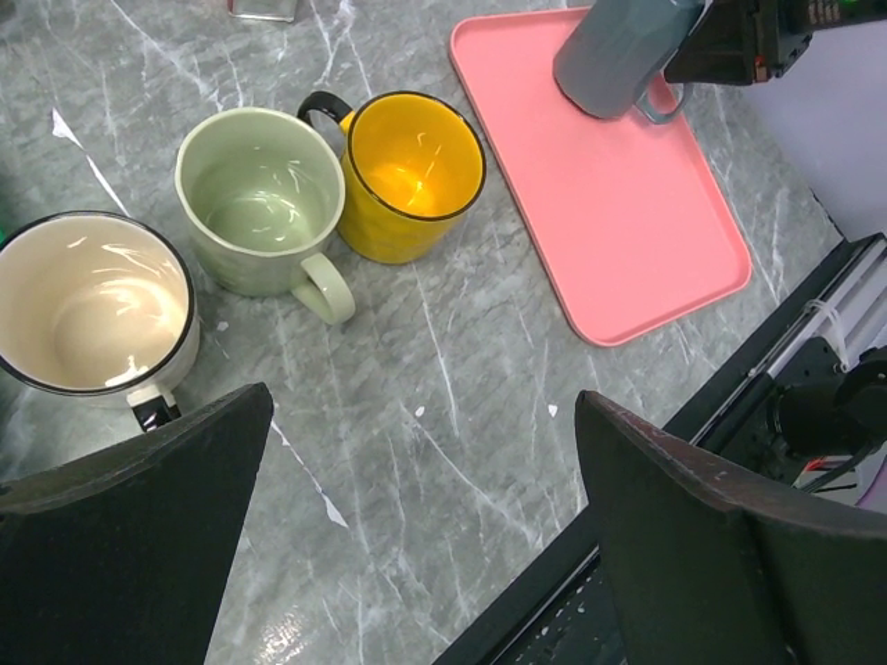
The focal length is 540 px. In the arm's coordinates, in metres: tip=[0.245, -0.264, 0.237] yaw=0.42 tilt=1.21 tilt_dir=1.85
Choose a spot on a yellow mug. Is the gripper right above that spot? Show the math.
Yellow mug: pixel (413, 162)
Where the gripper would land: (310, 459)
Error right in the picture ≈ 0.051 m
Error up in the picture ≈ 0.210 m
Picture right, in the arm's axes = (cos(yaw), sin(yaw)) = (cos(0.42), sin(0.42)) = (0.913, 0.408)
Picture up, in the arm's axes = (-sin(yaw), cos(yaw)) = (-0.408, 0.913)
Move = error right · picture right + error up · picture up = 0.051 · (0.913, 0.408) + 0.210 · (-0.408, 0.913) = (-0.039, 0.213) m
New position = tip + move = (0.245, -0.264) + (-0.039, 0.213) = (0.206, -0.051) m
Length of the move = √((-0.039)² + 0.213²) = 0.217 m
Lined up (within 0.02 m)? 0.217 ≥ 0.02, so no
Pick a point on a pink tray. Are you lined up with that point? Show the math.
Pink tray: pixel (620, 201)
Where the gripper would land: (310, 459)
Error right in the picture ≈ 0.253 m
Error up in the picture ≈ 0.238 m
Picture right, in the arm's axes = (cos(yaw), sin(yaw)) = (cos(0.42), sin(0.42)) = (0.913, 0.408)
Picture up, in the arm's axes = (-sin(yaw), cos(yaw)) = (-0.408, 0.913)
Move = error right · picture right + error up · picture up = 0.253 · (0.913, 0.408) + 0.238 · (-0.408, 0.913) = (0.134, 0.321) m
New position = tip + move = (0.245, -0.264) + (0.134, 0.321) = (0.379, 0.057) m
Length of the move = √(0.134² + 0.321²) = 0.348 m
Lined up (within 0.02 m)? 0.348 ≥ 0.02, so no
